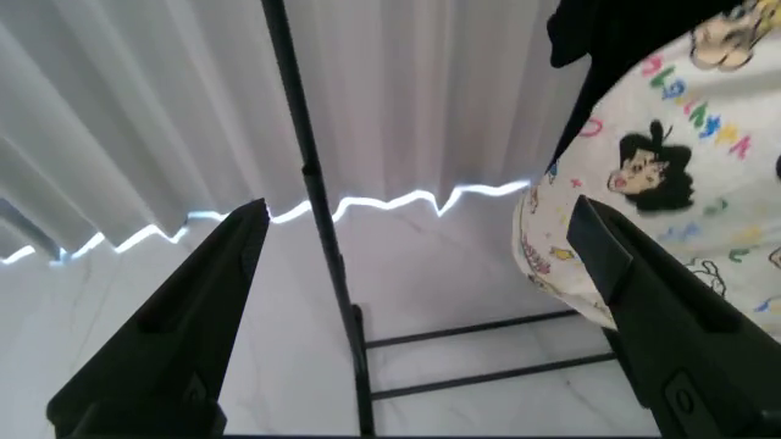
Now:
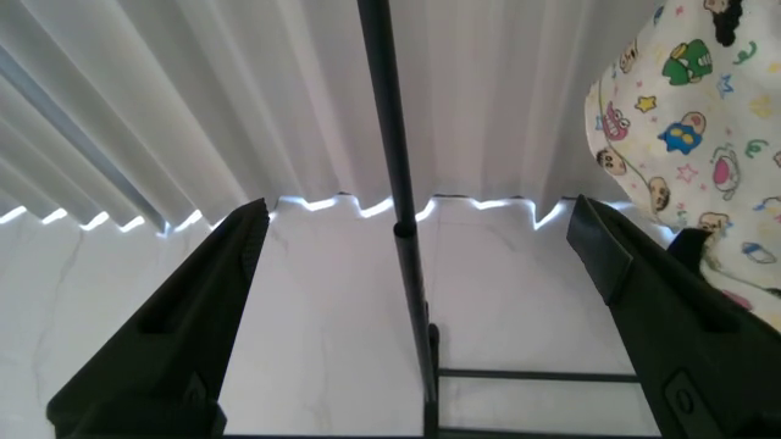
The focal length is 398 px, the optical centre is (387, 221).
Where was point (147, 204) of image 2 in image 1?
[38, 231]
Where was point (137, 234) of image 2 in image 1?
[25, 265]
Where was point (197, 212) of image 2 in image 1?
[98, 235]
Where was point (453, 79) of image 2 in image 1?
[347, 82]
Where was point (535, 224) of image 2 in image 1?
[438, 212]
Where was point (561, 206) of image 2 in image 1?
[458, 194]
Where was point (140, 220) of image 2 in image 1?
[29, 249]
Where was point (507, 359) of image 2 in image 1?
[424, 324]
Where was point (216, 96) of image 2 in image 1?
[114, 109]
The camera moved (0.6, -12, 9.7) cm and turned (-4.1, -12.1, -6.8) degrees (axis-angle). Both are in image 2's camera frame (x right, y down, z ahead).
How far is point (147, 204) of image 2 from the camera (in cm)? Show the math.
In image 1: (38, 231)
Lens distortion: small
Without the rotation = (38, 231) rotated by (4.1, 12.1, 6.8) degrees = (167, 172)
Disparity in y = 172 - 204 = -32 px
Pixels from centre = 172 - 221 = -49 px
Depth = (focal length * move down - pixels from centre * move ahead) / disparity = (398 * (-12) - (-49) * 9.7) / (-32) = (-4776 - (-475.3)) / (-32) = -4300.7 / (-32) = 134.4 cm
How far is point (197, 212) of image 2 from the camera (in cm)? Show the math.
In image 1: (98, 235)
Lens distortion: small
Without the rotation = (98, 235) rotated by (4.1, 12.1, 6.8) degrees = (212, 181)
Disparity in y = 181 - 212 = -31 px
Pixels from centre = 181 - 221 = -40 px
Depth = (focal length * move down - pixels from centre * move ahead) / disparity = (398 * (-12) - (-40) * 9.7) / (-31) = (-4776 - (-388)) / (-31) = -4388 / (-31) = 141.5 cm
